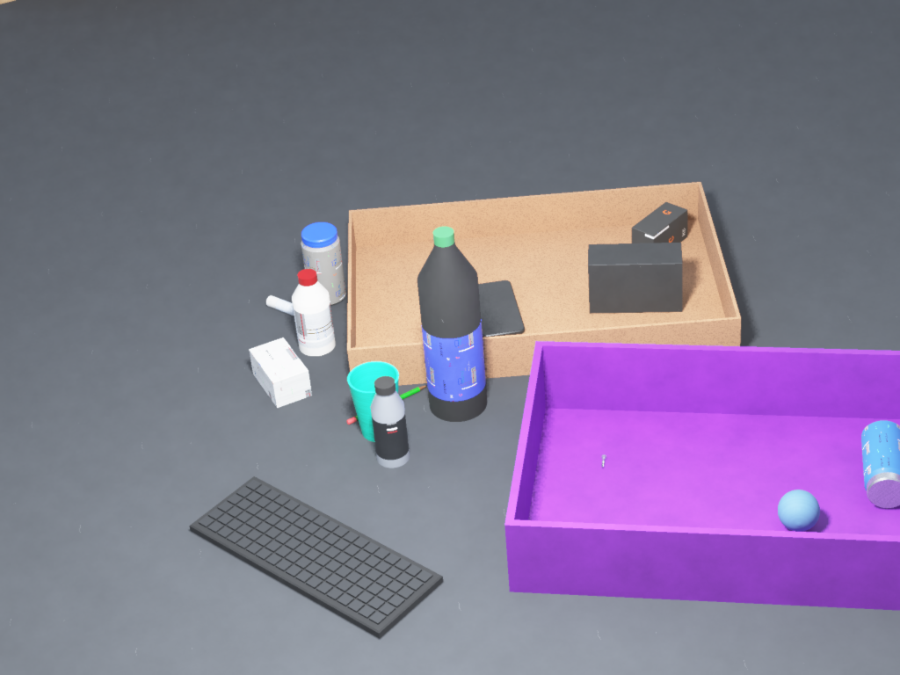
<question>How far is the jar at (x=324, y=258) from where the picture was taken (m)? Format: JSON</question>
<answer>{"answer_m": 2.90}</answer>
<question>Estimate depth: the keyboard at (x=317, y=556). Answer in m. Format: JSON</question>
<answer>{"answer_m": 2.46}</answer>
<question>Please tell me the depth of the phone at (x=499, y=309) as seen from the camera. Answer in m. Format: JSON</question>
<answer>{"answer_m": 2.90}</answer>
